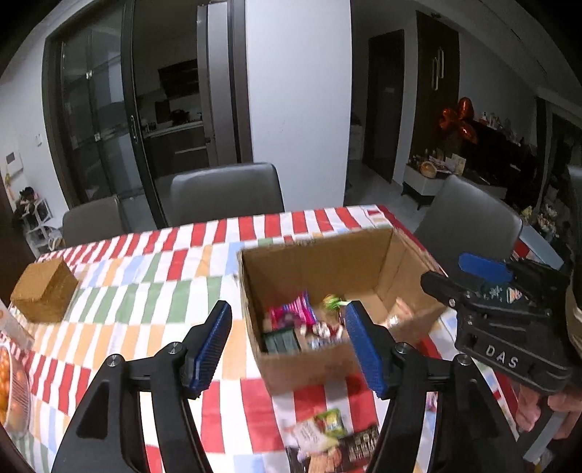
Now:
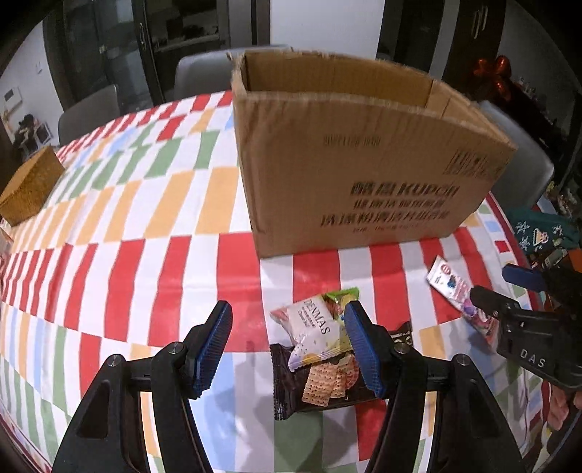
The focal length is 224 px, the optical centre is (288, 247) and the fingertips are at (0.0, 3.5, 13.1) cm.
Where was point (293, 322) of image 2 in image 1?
[298, 437]
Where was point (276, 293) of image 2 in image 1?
[285, 416]
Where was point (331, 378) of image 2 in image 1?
[324, 462]
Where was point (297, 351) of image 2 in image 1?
[301, 451]
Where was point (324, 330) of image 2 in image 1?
[316, 440]
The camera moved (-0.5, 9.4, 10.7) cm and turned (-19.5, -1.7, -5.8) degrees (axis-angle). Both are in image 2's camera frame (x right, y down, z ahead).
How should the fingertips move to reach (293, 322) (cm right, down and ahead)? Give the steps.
In image 1: (298, 437)
Lens distortion: too large to triangulate
Estimated depth: about 14.8 cm
Right of the camera: about 0.4 cm
Down from the camera: about 5.2 cm
Offset = (right, down, depth) - fingertips = (0.4, 5.2, 14.8) - (0.0, 3.5, 13.1) = (0.4, 1.7, 1.7) cm
Would closing now pinch that exact spot? no
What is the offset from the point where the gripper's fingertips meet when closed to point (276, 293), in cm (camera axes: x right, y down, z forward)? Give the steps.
In image 1: (285, 416)
Lens distortion: too large to triangulate
Estimated depth: about 19.3 cm
Right of the camera = (x - centre x) * depth / focal length = (276 - 288) * 19.3 / 224 = -1.0 cm
Down from the camera = (y - centre y) * depth / focal length = (293 - 247) * 19.3 / 224 = 4.0 cm
Offset = (right, down, depth) - fingertips = (-1.0, 4.0, 19.3) - (0.0, 3.5, 13.1) = (-1.0, 0.5, 6.2) cm
Would closing now pinch that exact spot? no
